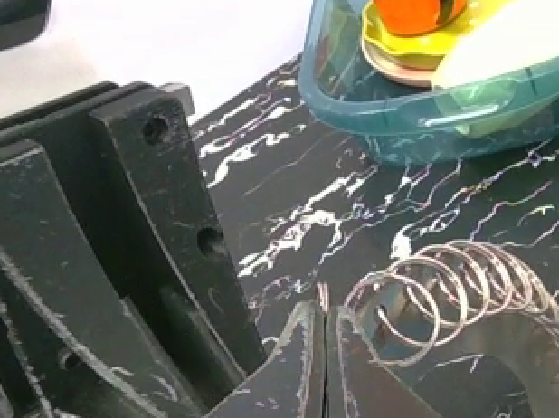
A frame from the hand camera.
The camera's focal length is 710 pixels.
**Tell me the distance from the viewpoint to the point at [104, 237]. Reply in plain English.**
From the lens, the point at [104, 237] is about 19.1 centimeters away.

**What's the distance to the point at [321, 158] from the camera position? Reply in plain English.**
In this image, the depth of the point at [321, 158] is roughly 62.1 centimeters.

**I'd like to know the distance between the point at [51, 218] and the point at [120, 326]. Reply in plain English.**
Measured in 3D, the distance from the point at [51, 218] to the point at [120, 326] is 3.1 centimeters.

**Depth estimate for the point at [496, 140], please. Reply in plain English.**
The scene depth at the point at [496, 140] is 51.5 centimeters.

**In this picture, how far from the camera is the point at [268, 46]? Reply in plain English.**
The picture puts the point at [268, 46] at a depth of 80.4 centimeters.

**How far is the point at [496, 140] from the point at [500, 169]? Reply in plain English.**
The estimated distance from the point at [500, 169] to the point at [496, 140] is 2.3 centimeters.

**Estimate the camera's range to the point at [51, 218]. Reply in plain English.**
From where the picture was taken, the point at [51, 218] is about 17.4 centimeters away.

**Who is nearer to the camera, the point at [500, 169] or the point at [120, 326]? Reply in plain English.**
Checking the point at [500, 169] against the point at [120, 326], the one with less depth is the point at [120, 326].

